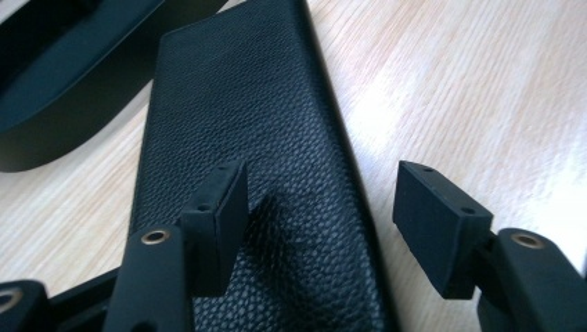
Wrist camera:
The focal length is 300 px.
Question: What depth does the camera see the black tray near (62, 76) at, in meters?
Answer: Roughly 0.235m from the viewpoint.

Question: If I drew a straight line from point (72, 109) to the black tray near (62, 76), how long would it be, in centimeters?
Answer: roughly 9.3cm

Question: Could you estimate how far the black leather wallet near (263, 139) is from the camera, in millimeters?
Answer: 113mm.

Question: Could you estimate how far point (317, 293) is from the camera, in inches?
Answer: The depth is 3.1in.

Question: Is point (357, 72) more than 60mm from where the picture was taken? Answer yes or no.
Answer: yes

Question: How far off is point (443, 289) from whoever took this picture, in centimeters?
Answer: I'd estimate 7.0cm.

